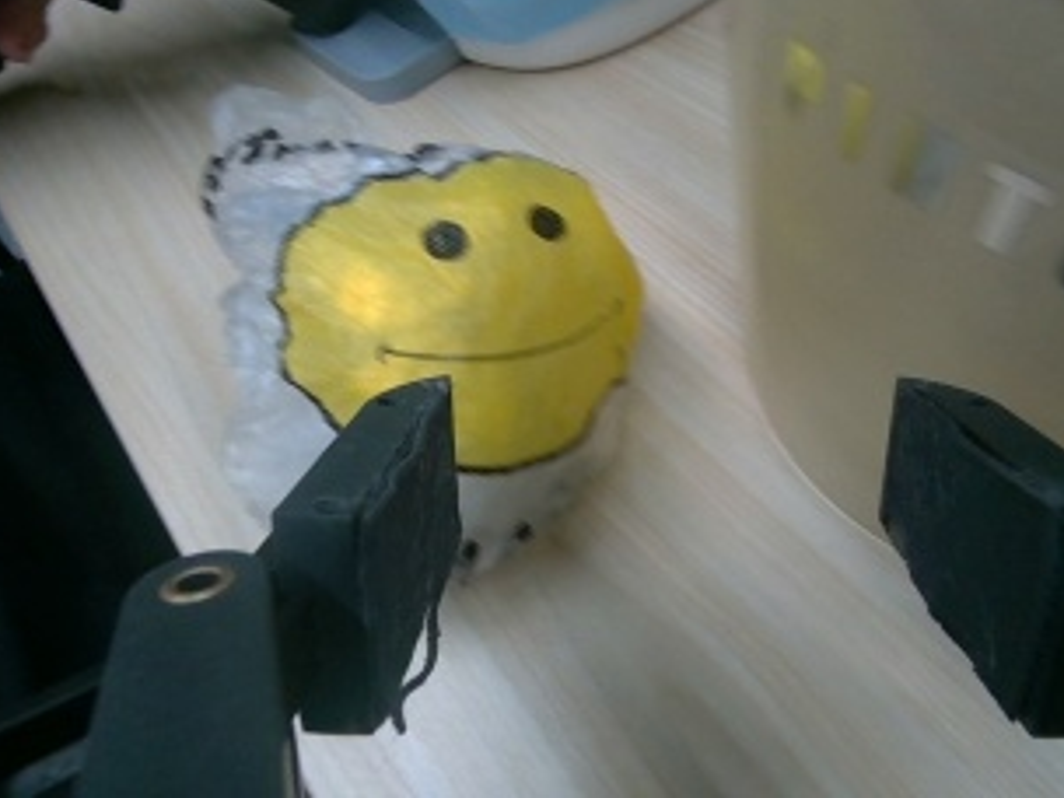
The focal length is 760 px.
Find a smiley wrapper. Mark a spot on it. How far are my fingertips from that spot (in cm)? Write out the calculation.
Where the fingertips would meet: at (664, 422), depth ≈ 11.2 cm
Smiley wrapper: at (432, 264), depth ≈ 13.7 cm
Forward = object depth − fingertip depth = 13.7 − 11.2 = 2.5 cm
Right of the fingertips ≈ -4.0 cm
Down from the fingertips ≈ -2.7 cm
Straight-line distance = √(forward² + right² + down²) = √(2.5² + (-4.0)² + (-2.7)²) = 5.4 cm
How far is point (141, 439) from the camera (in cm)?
19.7
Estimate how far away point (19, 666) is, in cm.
21.7
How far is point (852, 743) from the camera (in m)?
0.14
